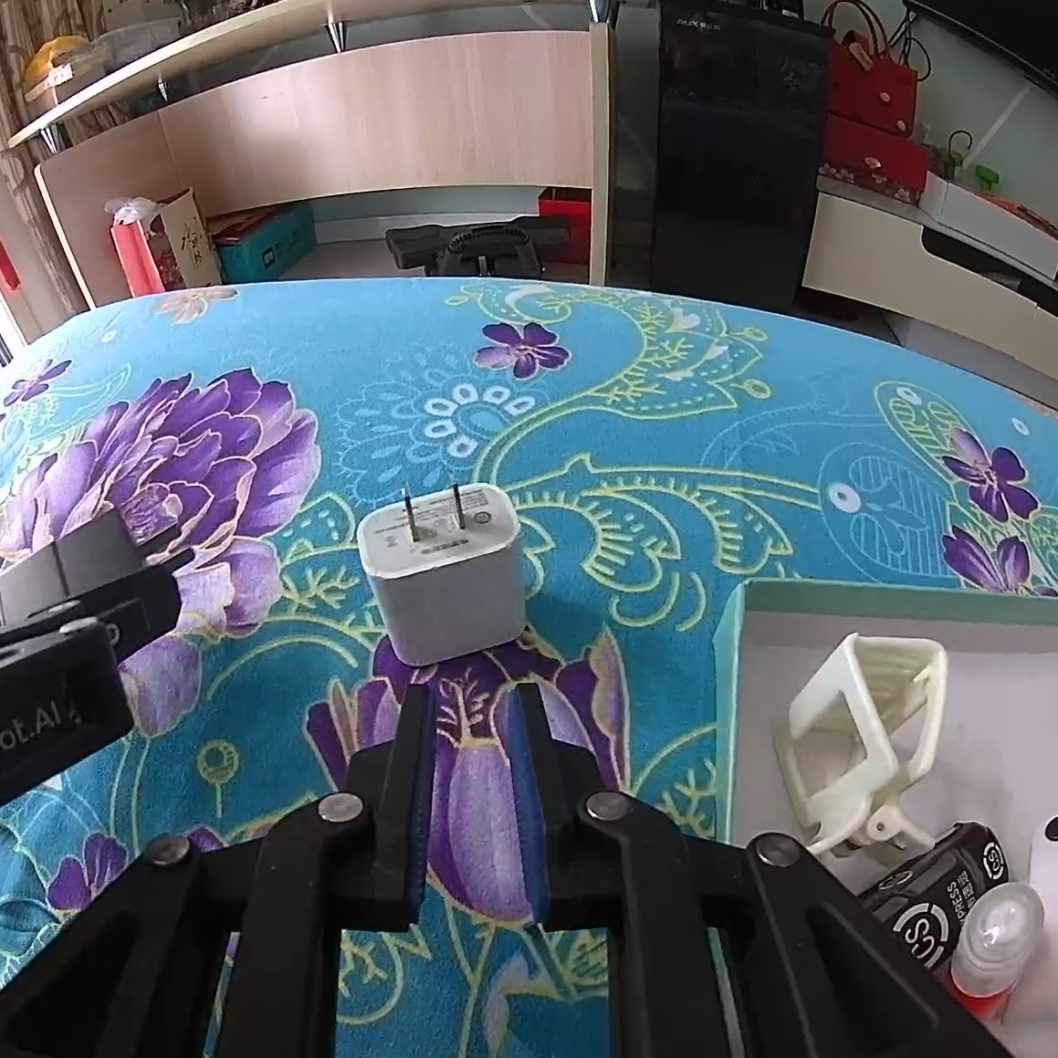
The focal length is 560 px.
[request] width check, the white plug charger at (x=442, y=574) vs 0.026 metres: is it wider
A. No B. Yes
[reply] B. Yes
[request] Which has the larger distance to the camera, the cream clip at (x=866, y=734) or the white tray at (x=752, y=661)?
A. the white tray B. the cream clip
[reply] A. the white tray
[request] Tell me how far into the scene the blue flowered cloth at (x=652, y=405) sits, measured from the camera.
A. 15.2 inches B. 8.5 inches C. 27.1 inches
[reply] B. 8.5 inches
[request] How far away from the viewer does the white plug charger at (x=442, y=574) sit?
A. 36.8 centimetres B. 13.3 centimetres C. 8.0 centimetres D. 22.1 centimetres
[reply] B. 13.3 centimetres
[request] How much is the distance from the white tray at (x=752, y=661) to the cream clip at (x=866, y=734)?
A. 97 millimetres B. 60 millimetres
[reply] B. 60 millimetres
